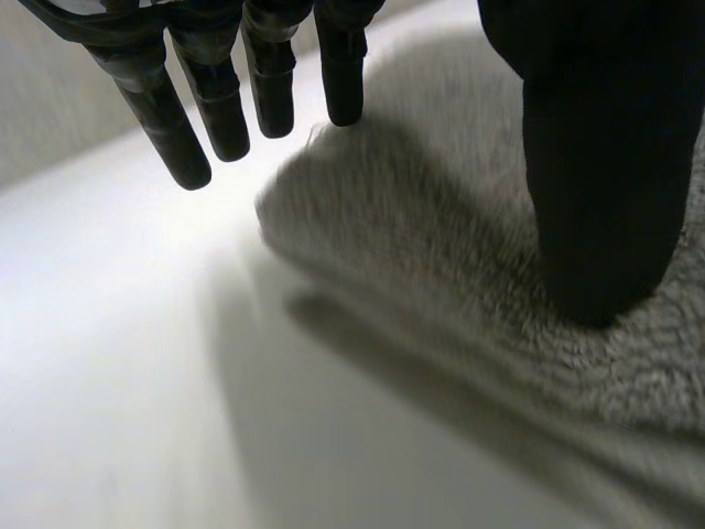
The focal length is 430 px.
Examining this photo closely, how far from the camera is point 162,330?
0.220 meters

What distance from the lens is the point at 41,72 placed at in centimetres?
53.2

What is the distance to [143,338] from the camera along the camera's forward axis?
0.219 m

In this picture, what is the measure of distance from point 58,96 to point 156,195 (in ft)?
1.071

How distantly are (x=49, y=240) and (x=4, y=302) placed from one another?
82 millimetres

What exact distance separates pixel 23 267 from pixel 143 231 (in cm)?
11.2

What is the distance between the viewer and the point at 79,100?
0.561 meters

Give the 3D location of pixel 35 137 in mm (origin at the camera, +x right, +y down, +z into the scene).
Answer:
(-417, -172, 562)

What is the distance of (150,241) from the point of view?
297 mm

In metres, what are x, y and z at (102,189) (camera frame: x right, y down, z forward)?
(-0.249, -0.079, 0.427)

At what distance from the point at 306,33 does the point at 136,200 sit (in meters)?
0.401

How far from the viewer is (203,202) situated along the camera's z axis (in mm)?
317

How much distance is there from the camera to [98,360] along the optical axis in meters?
0.217

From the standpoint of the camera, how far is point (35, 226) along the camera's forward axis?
0.407 meters

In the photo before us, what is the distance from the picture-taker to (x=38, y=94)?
21.30 inches

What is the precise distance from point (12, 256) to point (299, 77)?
362 millimetres

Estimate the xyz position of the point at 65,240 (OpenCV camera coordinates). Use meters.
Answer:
(-0.235, -0.022, 0.350)

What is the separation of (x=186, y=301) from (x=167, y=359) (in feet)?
0.120
